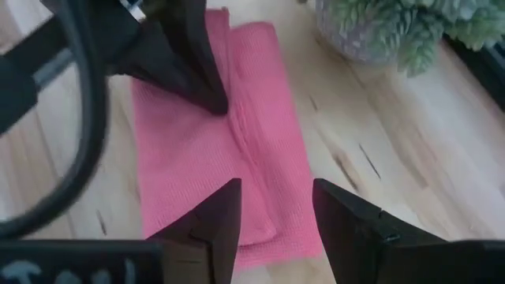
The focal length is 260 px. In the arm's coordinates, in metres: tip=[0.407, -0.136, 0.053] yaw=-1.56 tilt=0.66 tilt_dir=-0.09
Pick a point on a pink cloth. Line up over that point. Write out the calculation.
Pink cloth: at (202, 149)
Where the gripper would land: (263, 198)
Offset right in the picture ≈ -0.041 m
Offset up in the picture ≈ 0.031 m
Picture right, in the arm's axes = (cos(yaw), sin(yaw)) = (cos(-1.56), sin(-1.56)) = (0.011, -1.000)
Picture up, in the arm's axes = (-sin(yaw), cos(yaw)) = (1.000, 0.011)
Move = offset right × picture right + offset up × picture up = -0.041 × (0.011, -1.000) + 0.031 × (1.000, 0.011) = (0.031, 0.041) m
New position = tip + move = (0.407, -0.136) + (0.031, 0.041) = (0.438, -0.095) m
Length of the move = √(0.031² + 0.041²) = 0.051 m
Lined up to begin with (within 0.02 m)? 0.051 ≥ 0.02, so no
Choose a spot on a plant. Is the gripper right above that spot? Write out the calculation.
Plant: at (411, 23)
Where the gripper would land: (263, 198)
Offset right in the picture ≈ 0.068 m
Offset up in the picture ≈ 0.080 m
Picture right, in the arm's axes = (cos(yaw), sin(yaw)) = (cos(-1.56), sin(-1.56)) = (0.011, -1.000)
Picture up, in the arm's axes = (-sin(yaw), cos(yaw)) = (1.000, 0.011)
Move = offset right × picture right + offset up × picture up = 0.068 × (0.011, -1.000) + 0.080 × (1.000, 0.011) = (0.081, -0.067) m
New position = tip + move = (0.407, -0.136) + (0.081, -0.067) = (0.488, -0.203) m
Length of the move = √(0.081² + (-0.067)²) = 0.105 m
Lined up (within 0.02 m)? 0.105 ≥ 0.02, so no
